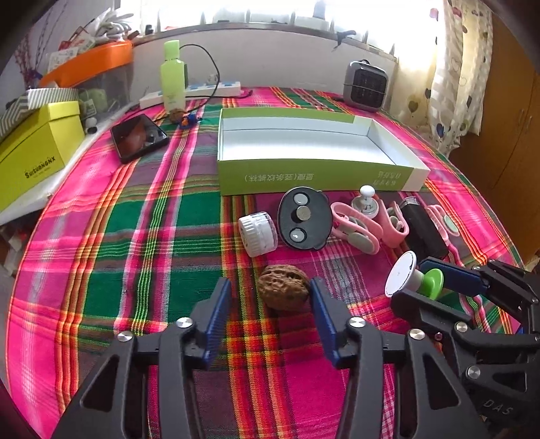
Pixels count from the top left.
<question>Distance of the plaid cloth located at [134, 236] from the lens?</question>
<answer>14.5 centimeters</answer>
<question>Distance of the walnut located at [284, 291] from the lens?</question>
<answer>10.5 centimeters</answer>
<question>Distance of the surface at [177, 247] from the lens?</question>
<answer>14.3 centimeters</answer>
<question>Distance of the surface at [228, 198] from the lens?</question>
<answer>17.8 centimeters</answer>
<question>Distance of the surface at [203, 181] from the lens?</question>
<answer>19.0 centimeters</answer>
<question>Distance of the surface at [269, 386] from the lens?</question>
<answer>8.9 centimeters</answer>
